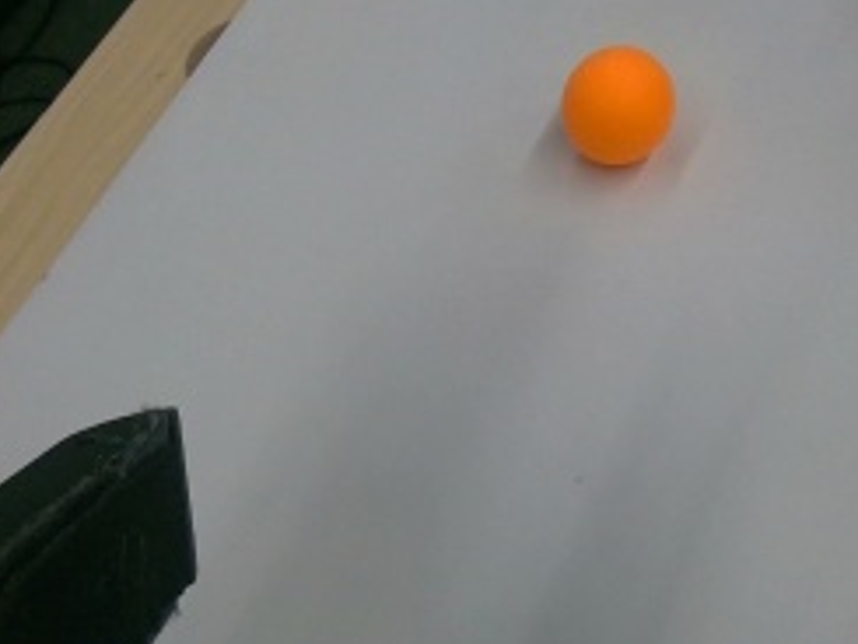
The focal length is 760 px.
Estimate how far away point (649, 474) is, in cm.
24.4
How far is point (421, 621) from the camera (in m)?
0.240
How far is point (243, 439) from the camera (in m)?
0.282
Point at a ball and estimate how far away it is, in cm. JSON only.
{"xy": [618, 106], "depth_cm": 26.2}
